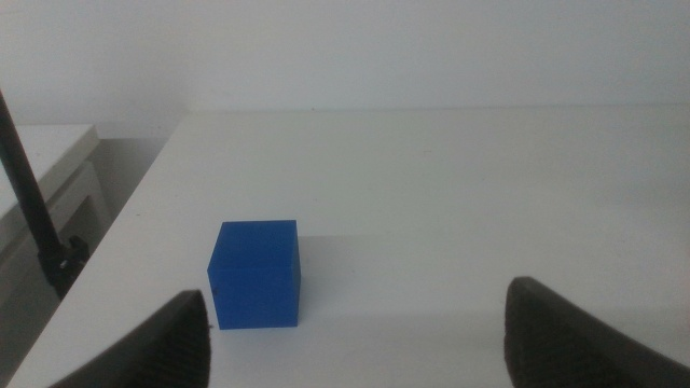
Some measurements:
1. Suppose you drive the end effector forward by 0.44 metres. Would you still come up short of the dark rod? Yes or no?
no
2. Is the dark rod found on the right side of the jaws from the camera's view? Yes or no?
no
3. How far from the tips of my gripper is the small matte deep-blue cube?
0.191 metres
